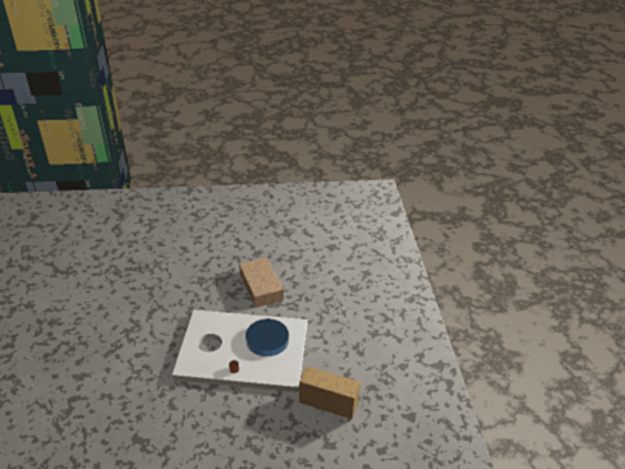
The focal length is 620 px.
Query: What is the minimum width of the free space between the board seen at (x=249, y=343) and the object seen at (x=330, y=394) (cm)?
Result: 0.5
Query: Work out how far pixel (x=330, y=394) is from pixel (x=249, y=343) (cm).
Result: 12.7
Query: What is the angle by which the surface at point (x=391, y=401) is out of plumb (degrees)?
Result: 90
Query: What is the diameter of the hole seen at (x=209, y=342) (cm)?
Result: 3.1
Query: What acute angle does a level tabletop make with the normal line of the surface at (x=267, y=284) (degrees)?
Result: 90
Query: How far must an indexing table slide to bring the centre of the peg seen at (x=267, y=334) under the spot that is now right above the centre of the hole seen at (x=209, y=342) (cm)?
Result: 7.2
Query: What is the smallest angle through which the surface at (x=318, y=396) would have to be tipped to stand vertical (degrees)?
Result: 0
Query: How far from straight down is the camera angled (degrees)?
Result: 52
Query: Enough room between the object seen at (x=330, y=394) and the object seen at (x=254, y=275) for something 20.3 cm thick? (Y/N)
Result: N.
